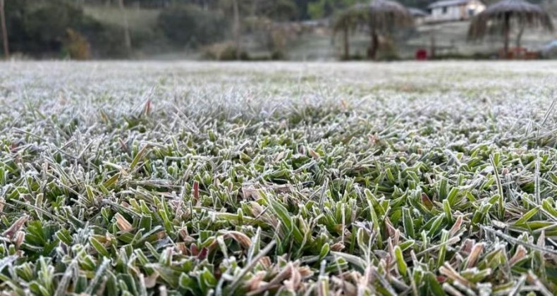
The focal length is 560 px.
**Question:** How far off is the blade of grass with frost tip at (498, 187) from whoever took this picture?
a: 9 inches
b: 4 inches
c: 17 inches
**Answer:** c

